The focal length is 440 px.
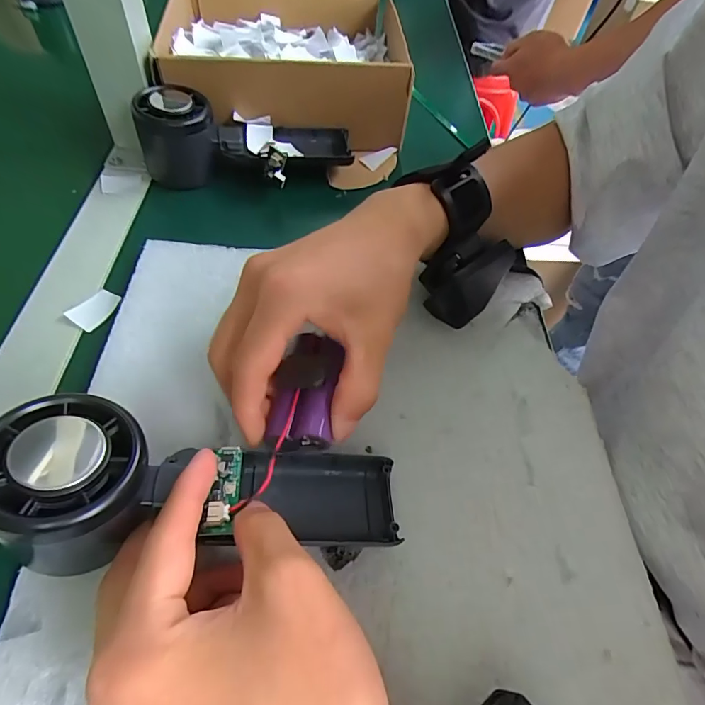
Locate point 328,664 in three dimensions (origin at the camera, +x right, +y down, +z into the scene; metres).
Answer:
(-0.007, 0.087, 0.121)

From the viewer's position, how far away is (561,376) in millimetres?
270

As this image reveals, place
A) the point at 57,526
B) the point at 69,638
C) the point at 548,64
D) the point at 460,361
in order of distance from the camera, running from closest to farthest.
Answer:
the point at 57,526
the point at 69,638
the point at 460,361
the point at 548,64

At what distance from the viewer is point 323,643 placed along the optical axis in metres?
0.124

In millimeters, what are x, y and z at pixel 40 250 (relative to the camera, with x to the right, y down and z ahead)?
(-286, -93, 404)

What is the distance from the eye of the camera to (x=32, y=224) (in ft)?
1.283

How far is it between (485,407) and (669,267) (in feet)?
0.471

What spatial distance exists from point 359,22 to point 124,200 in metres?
0.382

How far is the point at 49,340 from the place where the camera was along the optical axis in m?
0.263

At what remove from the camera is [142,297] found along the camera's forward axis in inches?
10.80

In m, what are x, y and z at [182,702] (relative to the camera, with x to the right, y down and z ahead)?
(-0.044, 0.090, 0.112)

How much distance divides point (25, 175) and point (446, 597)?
1.467 feet

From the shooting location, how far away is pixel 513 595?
0.651 ft

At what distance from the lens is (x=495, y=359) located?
27.7cm

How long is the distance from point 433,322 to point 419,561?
14.1 cm

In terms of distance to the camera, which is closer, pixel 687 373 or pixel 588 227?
pixel 687 373

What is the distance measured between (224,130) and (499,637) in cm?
37.2

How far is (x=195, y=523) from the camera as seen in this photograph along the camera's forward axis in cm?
15.5

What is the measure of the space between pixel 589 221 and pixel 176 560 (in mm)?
308

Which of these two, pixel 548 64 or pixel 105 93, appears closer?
pixel 105 93

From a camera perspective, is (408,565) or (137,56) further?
(137,56)

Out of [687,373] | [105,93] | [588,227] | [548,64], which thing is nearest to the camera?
[687,373]

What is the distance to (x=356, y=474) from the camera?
0.718 ft
